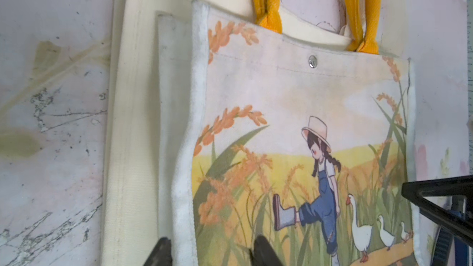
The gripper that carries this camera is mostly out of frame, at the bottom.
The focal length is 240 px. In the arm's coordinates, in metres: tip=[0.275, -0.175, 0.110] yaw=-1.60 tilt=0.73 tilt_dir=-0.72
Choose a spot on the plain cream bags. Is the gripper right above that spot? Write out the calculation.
Plain cream bags: pixel (131, 92)
Going straight down, the gripper lands at: (150, 198)
Offset right in the picture ~ -0.015 m
Offset up in the picture ~ 0.071 m
Picture right, in the arm's axes = (cos(yaw), sin(yaw)) = (cos(-1.60), sin(-1.60)) = (-0.029, -1.000)
Picture up, in the arm's axes = (-sin(yaw), cos(yaw)) = (1.000, -0.029)
Move = offset right * picture right + offset up * picture up = -0.015 * (-0.029, -1.000) + 0.071 * (1.000, -0.029) = (0.071, 0.013) m
New position = tip + move = (0.275, -0.175) + (0.071, 0.013) = (0.346, -0.162) m
Length of the move = sqrt(0.071**2 + 0.013**2) = 0.072 m
Lined up (within 0.02 m)? 0.072 >= 0.02, so no
